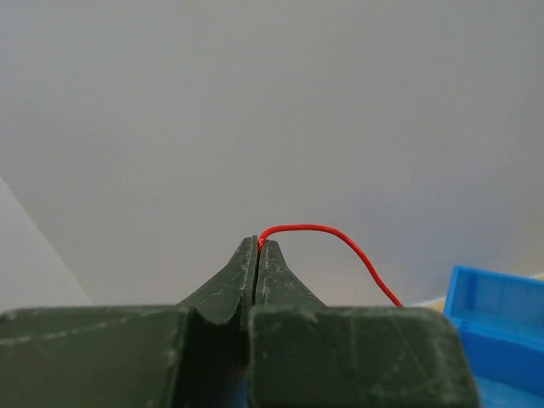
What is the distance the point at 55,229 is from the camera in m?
0.568

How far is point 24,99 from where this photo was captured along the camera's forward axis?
1.500 ft

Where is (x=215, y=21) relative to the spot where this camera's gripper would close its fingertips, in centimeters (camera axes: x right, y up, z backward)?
(-7.2, 26.2, -28.4)

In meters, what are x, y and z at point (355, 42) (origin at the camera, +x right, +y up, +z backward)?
(0.115, 0.237, -0.469)

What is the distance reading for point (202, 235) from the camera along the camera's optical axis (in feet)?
1.996

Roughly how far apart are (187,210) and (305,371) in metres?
0.569

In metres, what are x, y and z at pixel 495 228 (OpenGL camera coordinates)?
(0.452, -0.040, -0.675)

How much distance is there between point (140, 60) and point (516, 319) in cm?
81.2

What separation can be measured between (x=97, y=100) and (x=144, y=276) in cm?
33.1

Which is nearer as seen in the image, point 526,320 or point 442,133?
point 442,133

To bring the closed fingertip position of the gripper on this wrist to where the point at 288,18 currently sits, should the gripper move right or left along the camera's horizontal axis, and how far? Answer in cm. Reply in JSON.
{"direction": "right", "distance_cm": 2.5}

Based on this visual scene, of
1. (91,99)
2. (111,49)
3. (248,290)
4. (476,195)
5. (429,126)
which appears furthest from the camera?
(476,195)

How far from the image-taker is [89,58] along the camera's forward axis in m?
0.440

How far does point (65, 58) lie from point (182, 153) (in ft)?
0.639

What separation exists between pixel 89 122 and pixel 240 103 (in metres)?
0.224

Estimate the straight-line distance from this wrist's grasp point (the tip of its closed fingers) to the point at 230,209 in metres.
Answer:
0.443

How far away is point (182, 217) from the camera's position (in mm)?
584

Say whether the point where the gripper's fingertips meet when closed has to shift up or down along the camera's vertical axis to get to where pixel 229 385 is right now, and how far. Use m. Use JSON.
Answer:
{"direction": "down", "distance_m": 0.019}

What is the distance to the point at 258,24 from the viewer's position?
17.43 inches

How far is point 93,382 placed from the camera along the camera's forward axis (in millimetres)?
30

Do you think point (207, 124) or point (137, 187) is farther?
point (137, 187)

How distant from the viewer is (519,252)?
717mm

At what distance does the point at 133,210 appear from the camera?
0.567 meters

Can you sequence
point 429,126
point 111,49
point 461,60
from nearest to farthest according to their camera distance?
point 111,49, point 461,60, point 429,126

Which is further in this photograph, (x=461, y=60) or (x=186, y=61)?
(x=461, y=60)

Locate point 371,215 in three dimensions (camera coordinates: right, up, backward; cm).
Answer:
(18.2, -1.2, -62.6)

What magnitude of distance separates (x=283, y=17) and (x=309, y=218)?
0.327 meters
